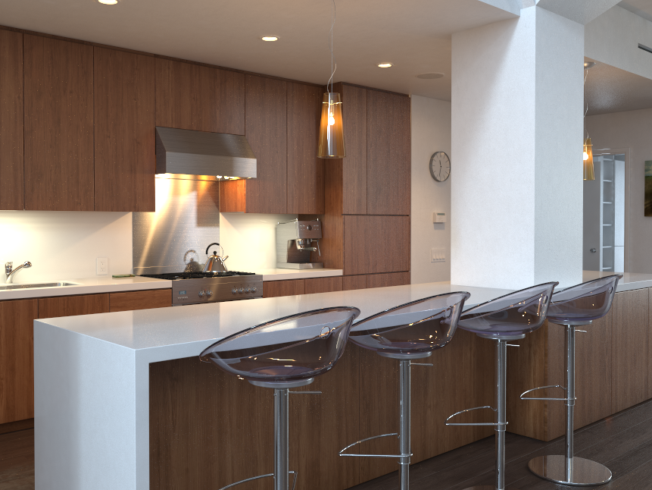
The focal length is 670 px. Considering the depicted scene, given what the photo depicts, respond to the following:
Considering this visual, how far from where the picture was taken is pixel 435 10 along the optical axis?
390 cm

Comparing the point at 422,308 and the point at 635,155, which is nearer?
the point at 422,308

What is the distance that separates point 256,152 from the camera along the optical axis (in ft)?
18.0

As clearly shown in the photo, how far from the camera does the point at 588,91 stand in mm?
6343

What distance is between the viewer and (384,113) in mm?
6199

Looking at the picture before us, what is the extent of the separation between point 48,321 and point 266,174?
3.04 meters

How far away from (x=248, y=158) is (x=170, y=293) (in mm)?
1250

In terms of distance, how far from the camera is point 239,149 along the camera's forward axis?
5.26 meters

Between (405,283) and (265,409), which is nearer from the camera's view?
(265,409)

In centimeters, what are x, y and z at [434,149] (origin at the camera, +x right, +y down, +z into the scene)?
(108, -95, 670)

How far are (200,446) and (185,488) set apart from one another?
164 millimetres

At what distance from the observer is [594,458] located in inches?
144

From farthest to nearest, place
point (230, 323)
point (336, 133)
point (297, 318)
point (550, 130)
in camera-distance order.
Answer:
point (550, 130)
point (336, 133)
point (230, 323)
point (297, 318)

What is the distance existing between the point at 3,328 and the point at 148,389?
2245 mm

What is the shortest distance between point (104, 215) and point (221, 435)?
9.15 ft

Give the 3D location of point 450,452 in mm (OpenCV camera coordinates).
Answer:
(685, 1142, 3741)

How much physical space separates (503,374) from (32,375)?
9.21 ft

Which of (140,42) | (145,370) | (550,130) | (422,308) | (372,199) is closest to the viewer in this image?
(145,370)

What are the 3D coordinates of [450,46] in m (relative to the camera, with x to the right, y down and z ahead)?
(0.88, -1.39, 4.71)

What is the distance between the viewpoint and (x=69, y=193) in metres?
4.44

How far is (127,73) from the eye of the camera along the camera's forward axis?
4.70 m

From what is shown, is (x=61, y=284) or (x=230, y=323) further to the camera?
(x=61, y=284)

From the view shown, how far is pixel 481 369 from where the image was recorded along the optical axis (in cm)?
393
